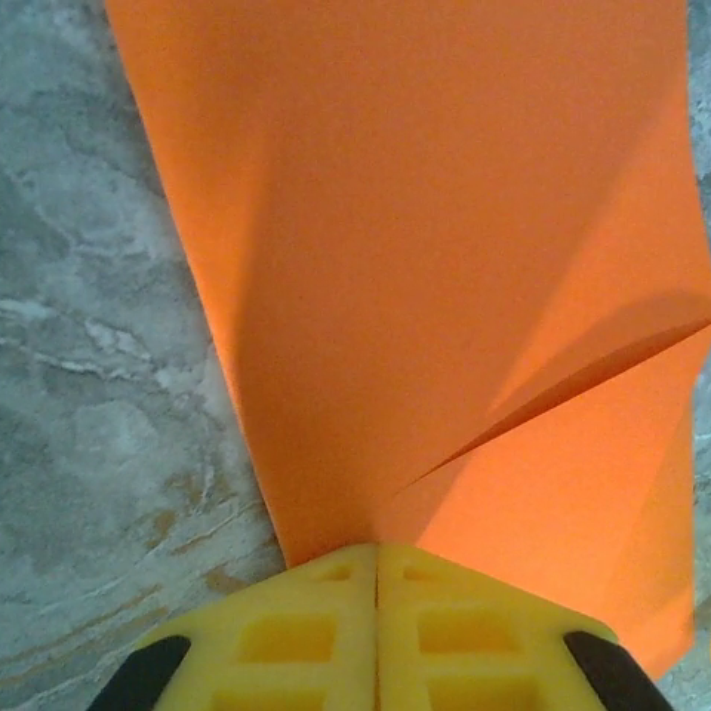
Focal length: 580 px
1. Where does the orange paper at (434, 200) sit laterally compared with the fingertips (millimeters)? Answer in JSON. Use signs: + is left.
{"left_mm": -9}
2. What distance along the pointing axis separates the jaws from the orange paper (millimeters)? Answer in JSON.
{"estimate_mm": 16}
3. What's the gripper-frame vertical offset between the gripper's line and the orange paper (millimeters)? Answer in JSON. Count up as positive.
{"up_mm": 56}
